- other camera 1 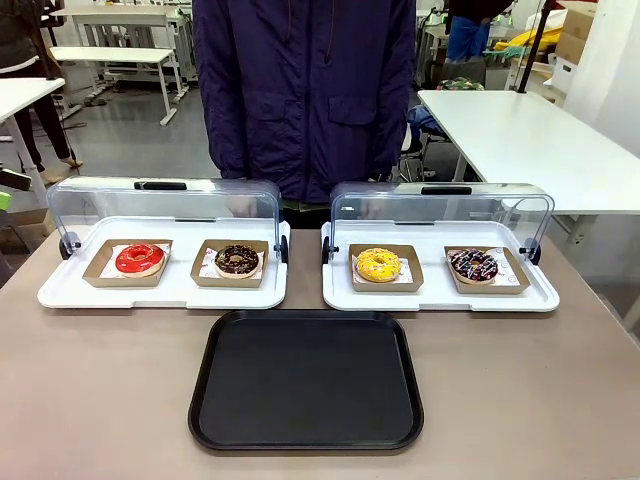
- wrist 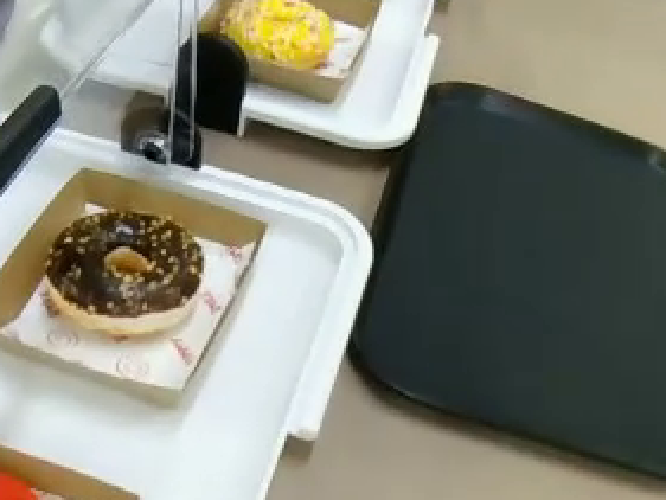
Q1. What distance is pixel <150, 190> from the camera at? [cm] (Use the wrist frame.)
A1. Approx. 54.1 cm.

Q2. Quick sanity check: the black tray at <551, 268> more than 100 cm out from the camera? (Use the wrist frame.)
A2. No.

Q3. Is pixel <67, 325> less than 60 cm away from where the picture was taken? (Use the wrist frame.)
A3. Yes.

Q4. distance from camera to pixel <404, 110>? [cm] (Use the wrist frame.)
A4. Approx. 66.7 cm.

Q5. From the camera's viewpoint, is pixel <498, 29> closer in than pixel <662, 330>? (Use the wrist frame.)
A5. No.

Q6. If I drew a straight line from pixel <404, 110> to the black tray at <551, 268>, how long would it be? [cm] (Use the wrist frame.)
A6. Approx. 17.0 cm.

